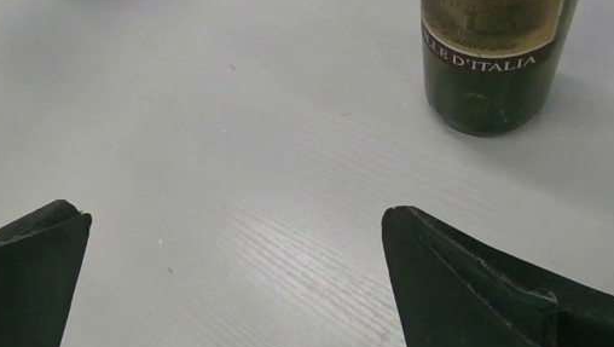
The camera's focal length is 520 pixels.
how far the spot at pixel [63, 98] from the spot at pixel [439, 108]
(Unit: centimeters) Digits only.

32.0

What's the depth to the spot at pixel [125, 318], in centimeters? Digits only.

34.0

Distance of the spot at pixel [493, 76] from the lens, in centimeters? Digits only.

28.6

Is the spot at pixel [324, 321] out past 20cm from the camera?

Yes

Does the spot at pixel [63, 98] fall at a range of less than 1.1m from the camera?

Yes

